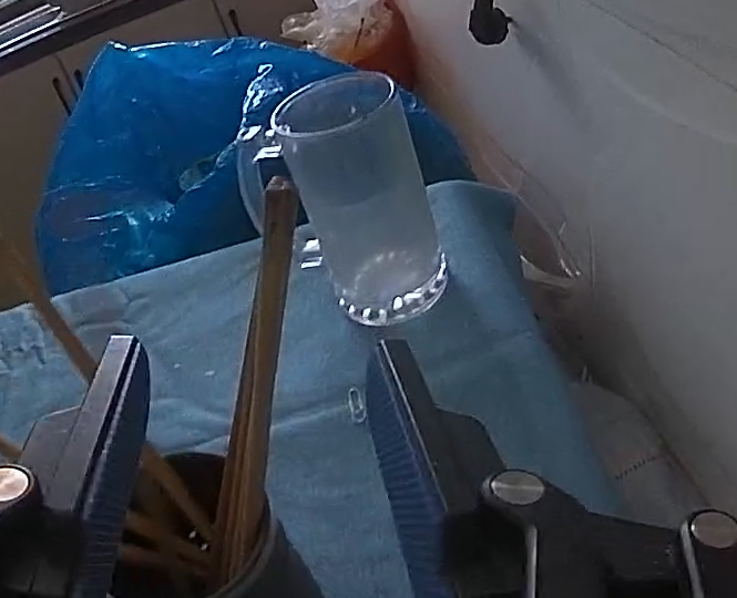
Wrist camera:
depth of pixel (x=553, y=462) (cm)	34.7
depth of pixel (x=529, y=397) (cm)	38.4
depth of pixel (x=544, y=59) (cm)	54.2
